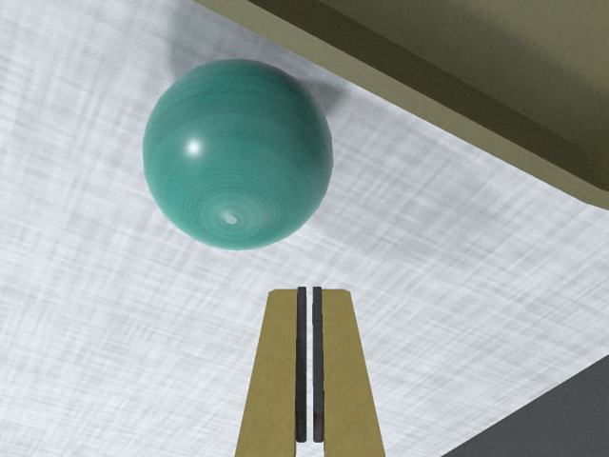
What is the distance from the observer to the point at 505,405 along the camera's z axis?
1.123ft

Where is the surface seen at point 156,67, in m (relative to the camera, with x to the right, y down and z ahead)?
(-0.049, -0.054, 0.190)

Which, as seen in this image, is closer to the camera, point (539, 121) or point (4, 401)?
point (539, 121)

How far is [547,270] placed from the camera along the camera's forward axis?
26.0 centimetres

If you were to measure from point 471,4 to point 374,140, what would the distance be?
57 millimetres

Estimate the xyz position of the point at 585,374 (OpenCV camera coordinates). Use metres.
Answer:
(0.990, 0.514, 2.009)

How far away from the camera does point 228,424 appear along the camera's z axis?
35.6 centimetres

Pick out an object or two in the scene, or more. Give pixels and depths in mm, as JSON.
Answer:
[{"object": "ball", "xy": [237, 154], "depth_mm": 150}]

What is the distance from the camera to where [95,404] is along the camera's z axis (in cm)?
33.8

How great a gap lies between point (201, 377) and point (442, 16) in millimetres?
230

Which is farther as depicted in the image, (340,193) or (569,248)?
(569,248)

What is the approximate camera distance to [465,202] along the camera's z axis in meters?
0.231

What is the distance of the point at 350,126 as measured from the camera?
206 millimetres

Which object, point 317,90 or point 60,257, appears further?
point 60,257

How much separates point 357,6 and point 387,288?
0.137 meters

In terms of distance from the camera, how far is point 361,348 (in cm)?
8.8

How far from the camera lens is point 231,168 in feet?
0.492

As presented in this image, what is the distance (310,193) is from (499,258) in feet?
0.414
